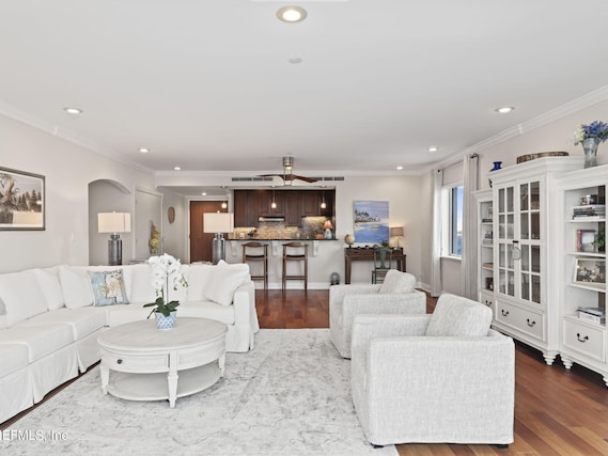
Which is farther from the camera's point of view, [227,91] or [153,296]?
[153,296]

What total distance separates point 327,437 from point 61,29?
2970mm

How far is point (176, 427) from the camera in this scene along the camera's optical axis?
99.2 inches

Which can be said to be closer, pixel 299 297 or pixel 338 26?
pixel 338 26

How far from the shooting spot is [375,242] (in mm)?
8529

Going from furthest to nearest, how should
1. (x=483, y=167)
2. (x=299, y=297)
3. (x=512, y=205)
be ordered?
(x=299, y=297) → (x=483, y=167) → (x=512, y=205)

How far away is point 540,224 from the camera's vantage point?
154 inches

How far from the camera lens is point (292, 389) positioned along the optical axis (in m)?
3.16

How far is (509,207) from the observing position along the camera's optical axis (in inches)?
175

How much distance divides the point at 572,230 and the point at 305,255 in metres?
4.99

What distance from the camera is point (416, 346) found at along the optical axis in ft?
7.58

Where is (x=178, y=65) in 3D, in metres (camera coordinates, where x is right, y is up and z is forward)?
(-0.94, 1.22, 2.95)

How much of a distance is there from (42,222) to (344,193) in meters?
5.61

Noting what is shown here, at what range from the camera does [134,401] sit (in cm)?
289

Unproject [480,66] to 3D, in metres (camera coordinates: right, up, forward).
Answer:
(1.33, 1.22, 3.06)

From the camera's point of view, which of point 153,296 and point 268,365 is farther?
point 153,296

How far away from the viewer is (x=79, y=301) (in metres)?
4.07

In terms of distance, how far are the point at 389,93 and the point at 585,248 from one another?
86.9 inches

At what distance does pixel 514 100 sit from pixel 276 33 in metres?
2.60

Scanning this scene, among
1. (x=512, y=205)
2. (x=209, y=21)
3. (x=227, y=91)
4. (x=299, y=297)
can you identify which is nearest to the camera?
(x=209, y=21)

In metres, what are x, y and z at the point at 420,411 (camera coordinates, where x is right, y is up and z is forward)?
(0.67, -1.06, 2.31)

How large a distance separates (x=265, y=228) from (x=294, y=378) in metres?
6.76

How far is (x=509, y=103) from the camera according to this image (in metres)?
3.95
